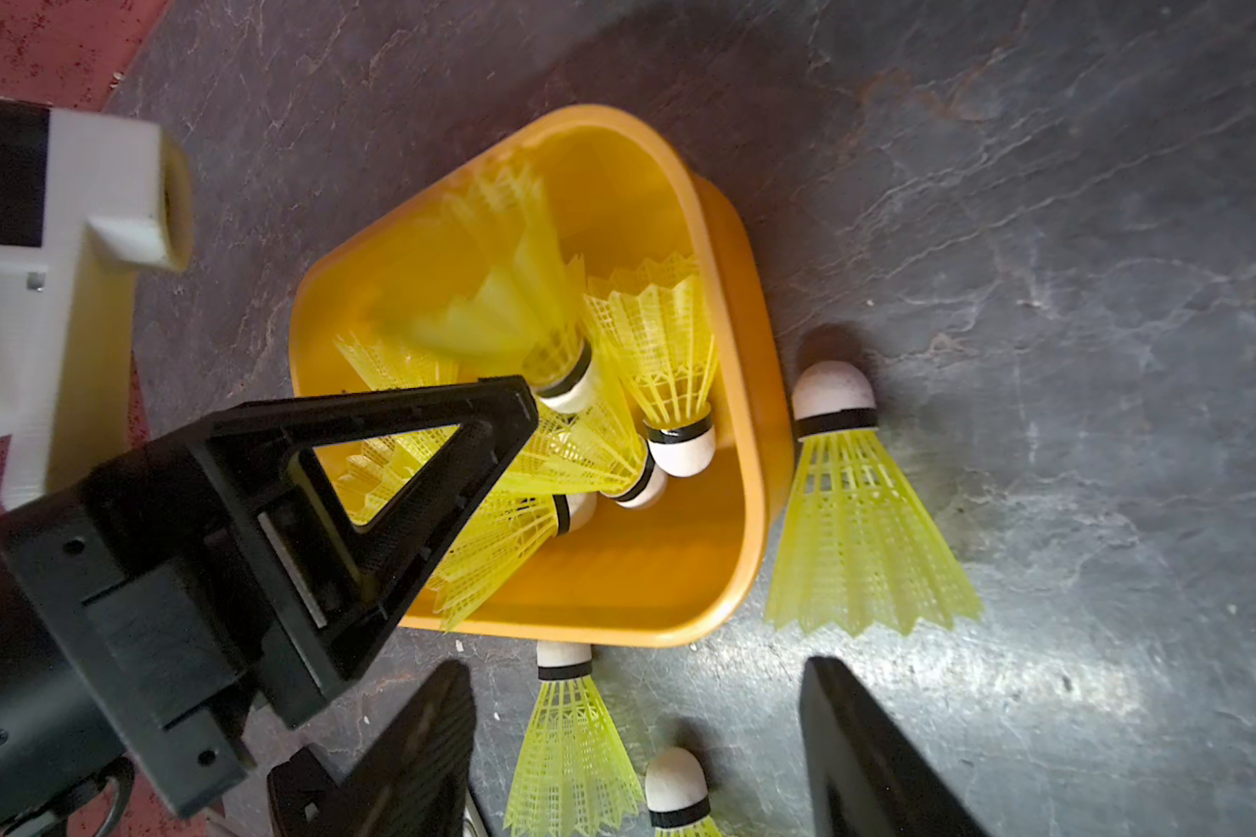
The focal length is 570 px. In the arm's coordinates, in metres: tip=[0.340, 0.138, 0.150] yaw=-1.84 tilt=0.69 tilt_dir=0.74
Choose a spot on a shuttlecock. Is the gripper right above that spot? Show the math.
Shuttlecock: at (868, 566)
Where the gripper would land: (821, 519)
Error right in the picture ≈ 0.016 m
Error up in the picture ≈ -0.008 m
Picture right, in the arm's axes = (cos(yaw), sin(yaw)) = (cos(-1.84), sin(-1.84)) = (-0.266, -0.964)
Picture up, in the arm's axes = (-sin(yaw), cos(yaw)) = (0.964, -0.266)
Move = error right × picture right + error up × picture up = 0.016 × (-0.266, -0.964) + (-0.008) × (0.964, -0.266) = (-0.012, -0.013) m
New position = tip + move = (0.340, 0.138) + (-0.012, -0.013) = (0.328, 0.125) m
Distance to move = √((-0.012)² + (-0.013)²) = 0.018 m
Lined up (within 0.02 m)? 0.018 < 0.02, so yes
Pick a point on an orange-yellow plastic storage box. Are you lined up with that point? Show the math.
Orange-yellow plastic storage box: at (642, 581)
Where the gripper would land: (821, 519)
Error right in the picture ≈ -0.066 m
Error up in the picture ≈ -0.037 m
Picture right, in the arm's axes = (cos(yaw), sin(yaw)) = (cos(-1.84), sin(-1.84)) = (-0.266, -0.964)
Picture up, in the arm's axes = (-sin(yaw), cos(yaw)) = (0.964, -0.266)
Move = error right × picture right + error up × picture up = -0.066 × (-0.266, -0.964) + (-0.037) × (0.964, -0.266) = (-0.018, 0.073) m
New position = tip + move = (0.340, 0.138) + (-0.018, 0.073) = (0.322, 0.211) m
Distance to move = √((-0.018)² + 0.073²) = 0.075 m
Lined up (within 0.02 m)? 0.075 ≥ 0.02, so no
